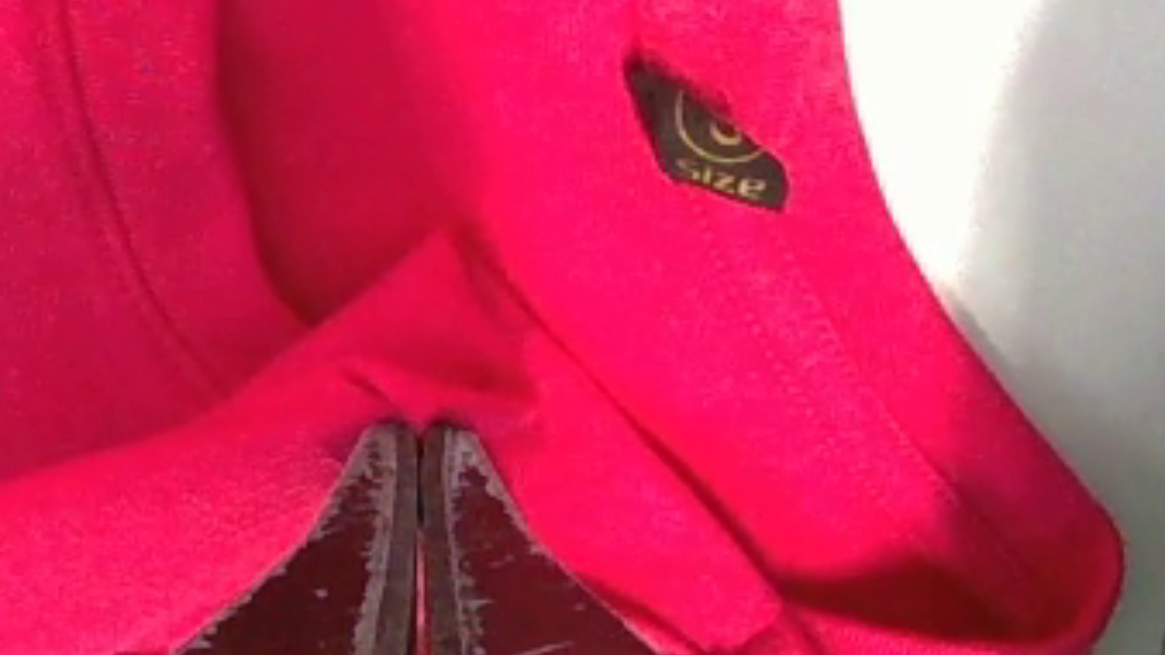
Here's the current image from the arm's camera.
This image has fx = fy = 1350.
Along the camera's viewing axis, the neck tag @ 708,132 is 16 centimeters out.
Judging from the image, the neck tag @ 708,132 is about 2 centimeters long.
